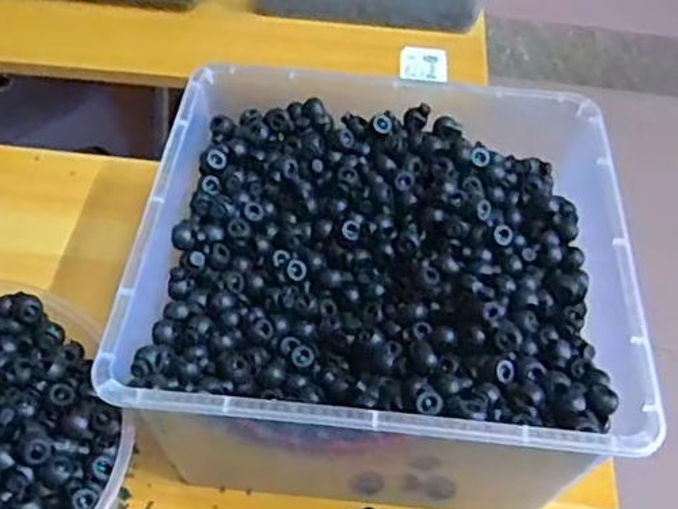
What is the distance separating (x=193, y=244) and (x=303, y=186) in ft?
0.321

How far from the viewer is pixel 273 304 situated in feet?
1.671

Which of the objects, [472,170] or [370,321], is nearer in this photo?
[370,321]

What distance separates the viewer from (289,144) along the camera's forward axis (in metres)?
0.568

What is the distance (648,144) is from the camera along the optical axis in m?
1.456

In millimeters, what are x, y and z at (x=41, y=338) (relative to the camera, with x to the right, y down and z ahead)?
(-183, 52, 463)

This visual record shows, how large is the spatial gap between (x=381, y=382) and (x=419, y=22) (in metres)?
0.535

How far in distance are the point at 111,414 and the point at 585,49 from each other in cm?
144.3

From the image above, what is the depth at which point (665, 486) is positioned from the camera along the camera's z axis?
114.4 cm

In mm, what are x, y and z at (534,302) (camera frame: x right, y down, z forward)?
(125, 32, 493)

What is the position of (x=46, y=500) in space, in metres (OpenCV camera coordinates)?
(-0.159, 0.134, 0.402)

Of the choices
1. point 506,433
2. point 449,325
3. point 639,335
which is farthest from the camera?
point 449,325

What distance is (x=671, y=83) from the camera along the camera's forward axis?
1567mm

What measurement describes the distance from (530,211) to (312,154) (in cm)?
16.1

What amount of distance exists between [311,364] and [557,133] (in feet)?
0.842

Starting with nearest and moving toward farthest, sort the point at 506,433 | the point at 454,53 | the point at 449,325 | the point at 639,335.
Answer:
the point at 506,433 → the point at 639,335 → the point at 449,325 → the point at 454,53

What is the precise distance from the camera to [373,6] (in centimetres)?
87.9

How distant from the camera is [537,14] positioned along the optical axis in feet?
6.844

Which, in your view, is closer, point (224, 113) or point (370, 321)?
point (370, 321)

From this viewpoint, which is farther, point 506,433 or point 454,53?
point 454,53

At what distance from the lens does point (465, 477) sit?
1.620 ft

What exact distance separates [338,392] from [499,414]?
3.86 inches

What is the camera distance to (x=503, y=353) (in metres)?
0.454
